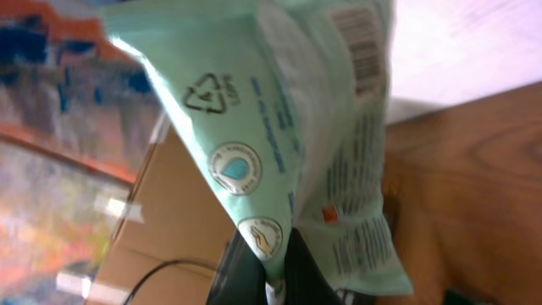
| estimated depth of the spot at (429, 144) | 54.0 centimeters. |
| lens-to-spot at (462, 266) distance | 37.3 centimeters. |
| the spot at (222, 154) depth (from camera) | 7.3 centimeters. |
